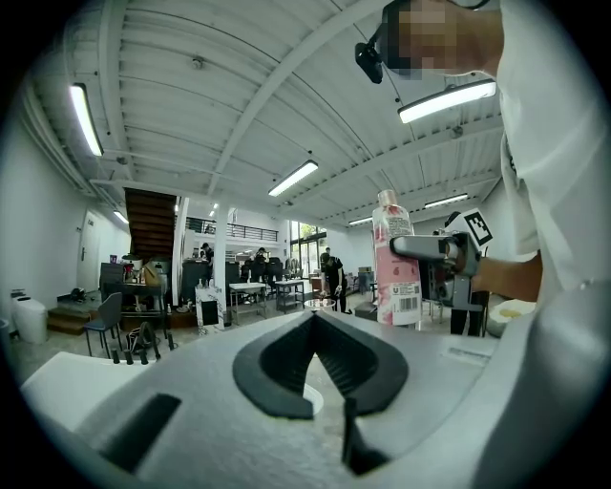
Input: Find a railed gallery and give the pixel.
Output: (x=234, y=230)
